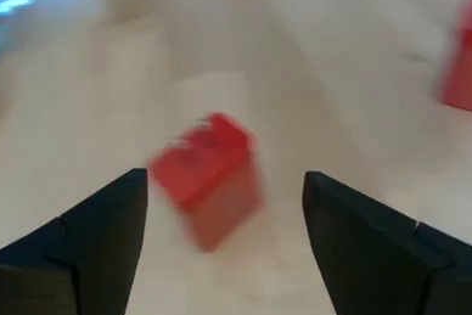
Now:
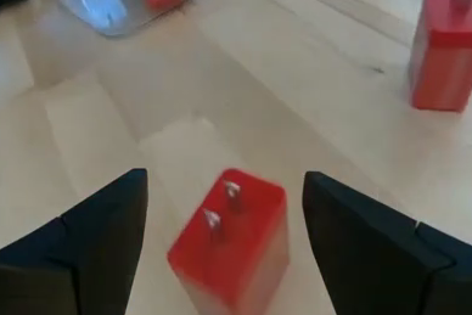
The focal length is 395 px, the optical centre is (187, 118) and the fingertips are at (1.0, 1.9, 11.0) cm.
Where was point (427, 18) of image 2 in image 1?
[465, 13]
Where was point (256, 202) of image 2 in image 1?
[225, 142]
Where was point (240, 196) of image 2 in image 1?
[214, 134]
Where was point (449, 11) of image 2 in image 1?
out of view
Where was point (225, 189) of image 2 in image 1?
[206, 127]
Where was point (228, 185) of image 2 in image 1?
[207, 123]
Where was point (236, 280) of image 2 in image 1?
[197, 192]
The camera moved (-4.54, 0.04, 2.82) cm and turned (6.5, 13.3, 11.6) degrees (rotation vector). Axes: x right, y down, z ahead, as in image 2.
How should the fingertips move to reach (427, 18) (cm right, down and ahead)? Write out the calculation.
Match in image 1: (465, 13)
Lens distortion: small
With the camera's turn undone = (465, 13) rotated by (-6.5, -13.3, -11.6) degrees = (323, 31)
Shift in x = 323 - 427 = -104 px
Pixels from centre = 323 - 187 = 136 px
Depth = (focal length × move right - pixels from centre × move ahead) / shift = (395 × (-4.54) - 136 × 2.82) / (-104) = (-1793.3 - 383.52) / (-104) = -2176.82 / (-104) = 20.9 cm
Right of the camera ≈ 12.9 cm
Down from the camera ≈ -5.3 cm
Offset = (right, down, depth) - fingertips = (12.9, -5.3, 20.9) - (1.0, 1.9, 11.0) = (11.9, -7.2, 9.9) cm
If I closed now, would that point be between the fingertips? no
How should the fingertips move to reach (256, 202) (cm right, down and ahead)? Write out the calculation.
Match in image 1: (225, 142)
Lens distortion: small
With the camera's turn undone = (225, 142) rotated by (-6.5, -13.3, -11.6) degrees = (142, 189)
Shift in x = 142 - 256 = -114 px
Pixels from centre = 142 - 187 = -45 px
Depth = (focal length × move right - pixels from centre × move ahead) / shift = (395 × (-4.54) - (-45) × 2.82) / (-114) = (-1793.3 - (-126.9)) / (-114) = -1666.4 / (-114) = 14.6 cm
Right of the camera = (x - centre x) × depth / focal length = (256 - 187) × 14.6 / 395 = 2.6 cm
Down from the camera = (y - centre y) × depth / focal length = (202 - 118) × 14.6 / 395 = 3.1 cm
Offset = (right, down, depth) - fingertips = (2.6, 3.1, 14.6) - (1.0, 1.9, 11.0) = (1.6, 1.2, 3.6) cm
If I closed now, would that point be between the fingertips? no
